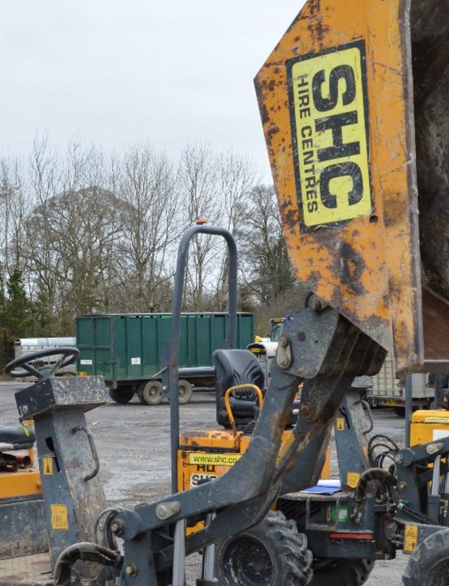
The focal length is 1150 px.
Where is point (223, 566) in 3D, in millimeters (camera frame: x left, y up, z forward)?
(6, -2017, 8326)

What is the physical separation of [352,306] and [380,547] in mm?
4817

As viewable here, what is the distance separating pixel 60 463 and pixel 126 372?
25504 mm

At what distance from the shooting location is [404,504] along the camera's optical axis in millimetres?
8363

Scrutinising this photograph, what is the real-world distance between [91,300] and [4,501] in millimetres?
38911

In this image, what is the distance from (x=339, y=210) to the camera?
386cm

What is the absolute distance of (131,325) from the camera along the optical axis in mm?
30490

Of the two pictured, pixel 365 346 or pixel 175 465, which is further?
pixel 175 465

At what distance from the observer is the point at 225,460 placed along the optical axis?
8.58 m

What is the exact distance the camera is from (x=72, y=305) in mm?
44947

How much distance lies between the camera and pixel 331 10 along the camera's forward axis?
3899 mm

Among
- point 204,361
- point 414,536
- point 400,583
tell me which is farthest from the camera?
point 204,361

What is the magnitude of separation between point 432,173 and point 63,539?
2240 mm

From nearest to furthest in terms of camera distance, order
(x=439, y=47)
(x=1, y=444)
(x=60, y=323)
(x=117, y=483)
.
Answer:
(x=439, y=47) → (x=1, y=444) → (x=117, y=483) → (x=60, y=323)

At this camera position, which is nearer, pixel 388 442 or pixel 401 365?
pixel 401 365

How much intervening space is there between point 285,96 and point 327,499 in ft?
16.0

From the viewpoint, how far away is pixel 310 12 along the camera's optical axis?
395 centimetres

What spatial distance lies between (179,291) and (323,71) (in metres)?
3.58

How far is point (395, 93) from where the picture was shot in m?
3.73

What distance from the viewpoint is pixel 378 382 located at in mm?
25081

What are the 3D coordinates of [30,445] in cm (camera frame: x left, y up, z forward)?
(94, -74, 549)

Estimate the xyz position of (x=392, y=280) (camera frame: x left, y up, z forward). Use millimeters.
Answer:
(-540, 39, 3715)
